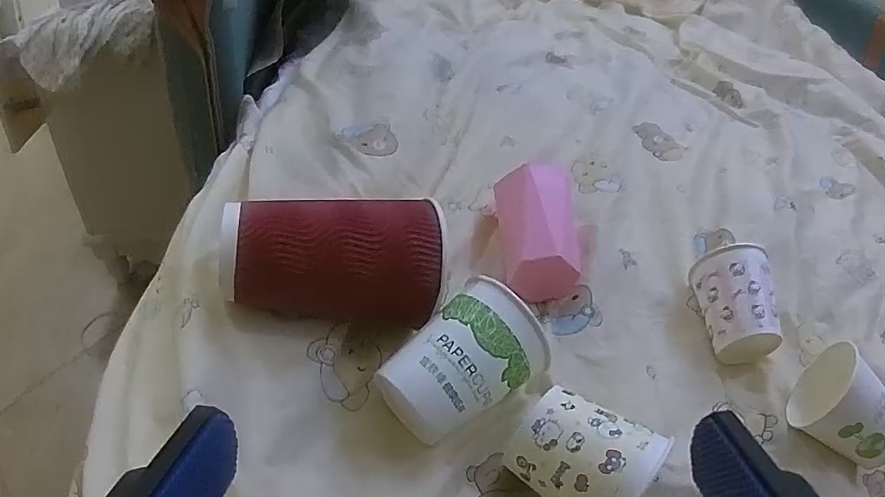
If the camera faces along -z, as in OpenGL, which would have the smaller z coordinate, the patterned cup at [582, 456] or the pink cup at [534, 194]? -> The pink cup
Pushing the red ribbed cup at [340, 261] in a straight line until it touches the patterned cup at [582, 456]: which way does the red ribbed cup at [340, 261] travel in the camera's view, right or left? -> Right
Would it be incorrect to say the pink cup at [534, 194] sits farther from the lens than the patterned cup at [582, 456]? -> No
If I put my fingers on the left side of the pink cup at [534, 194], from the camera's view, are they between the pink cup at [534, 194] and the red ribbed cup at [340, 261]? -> Yes
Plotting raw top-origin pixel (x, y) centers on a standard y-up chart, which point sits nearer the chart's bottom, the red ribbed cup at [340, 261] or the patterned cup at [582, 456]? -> The red ribbed cup
